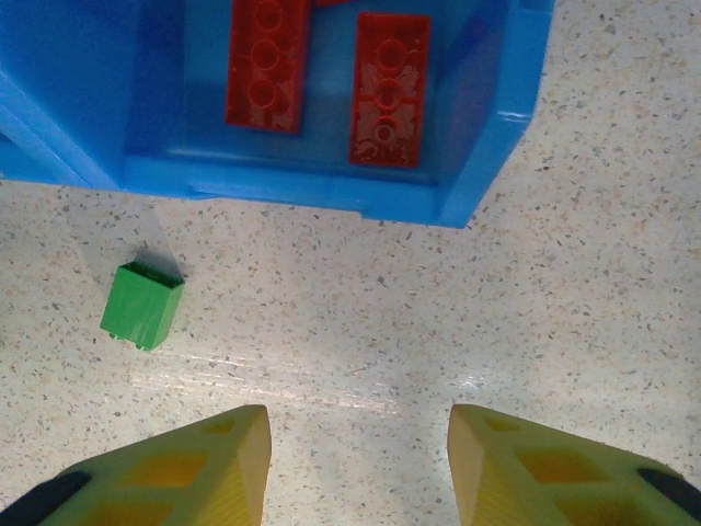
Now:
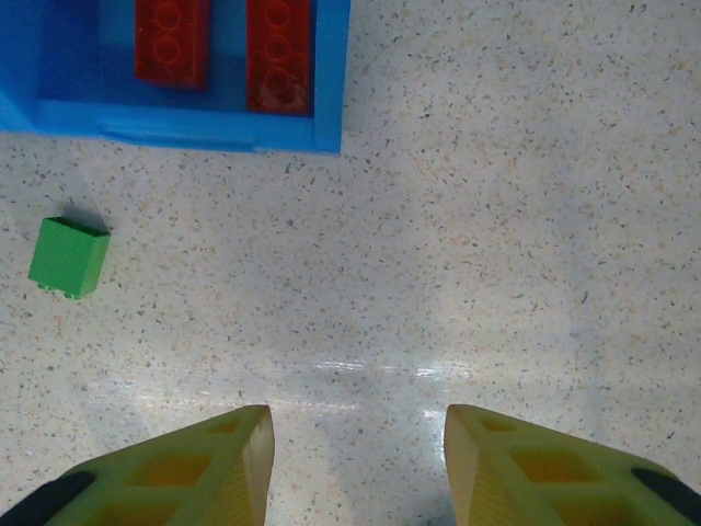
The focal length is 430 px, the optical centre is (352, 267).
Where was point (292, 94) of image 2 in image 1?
[399, 145]
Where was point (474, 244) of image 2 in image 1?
[586, 314]
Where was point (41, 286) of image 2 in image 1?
[112, 335]
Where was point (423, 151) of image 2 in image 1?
[537, 208]
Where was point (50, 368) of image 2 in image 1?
[117, 414]
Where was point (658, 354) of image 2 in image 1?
out of view
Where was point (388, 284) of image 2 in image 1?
[483, 351]
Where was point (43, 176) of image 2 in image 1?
[117, 218]
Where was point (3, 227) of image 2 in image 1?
[75, 269]
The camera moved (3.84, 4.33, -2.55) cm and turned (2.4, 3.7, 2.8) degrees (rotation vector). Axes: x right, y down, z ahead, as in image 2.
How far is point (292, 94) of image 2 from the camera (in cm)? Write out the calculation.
In image 1: (399, 145)
Lens distortion: small
Without the rotation = (399, 145) rotated by (-2.4, -3.7, -2.8) degrees = (365, 163)
Parallax in x = 365 - 292 = 73 px
Pixels from centre = 365 - 352 = 13 px
Depth = (focal length * move right - pixels from centre * move ahead) / parallax = (430 * 3.84 - 13 * (-2.55)) / 73 = (1651.2 - (-33.15)) / 73 = 1684.35 / 73 = 23.1 cm
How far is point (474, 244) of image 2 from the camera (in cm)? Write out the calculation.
In image 1: (586, 314)
Lens distortion: small
Without the rotation = (586, 314) rotated by (-2.4, -3.7, -2.8) degrees = (555, 320)
Parallax in x = 555 - 474 = 81 px
Pixels from centre = 555 - 352 = 203 px
Depth = (focal length * move right - pixels from centre * move ahead) / parallax = (430 * 3.84 - 203 * (-2.55)) / 81 = (1651.2 - (-517.65)) / 81 = 2168.85 / 81 = 26.8 cm
